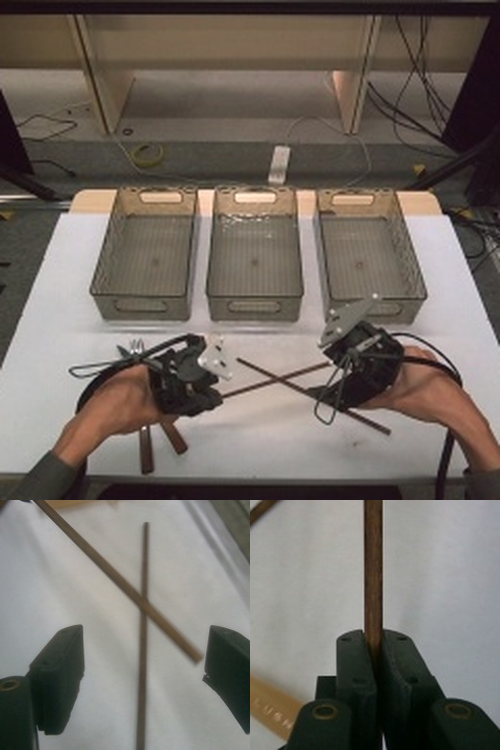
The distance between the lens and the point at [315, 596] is 16 cm.
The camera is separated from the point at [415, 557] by 17 cm.
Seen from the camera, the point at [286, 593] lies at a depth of 16 cm.
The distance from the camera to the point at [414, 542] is 17 cm.
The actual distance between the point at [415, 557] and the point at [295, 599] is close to 6 cm.
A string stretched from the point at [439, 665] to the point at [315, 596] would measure 7 cm.
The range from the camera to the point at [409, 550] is 17 cm.
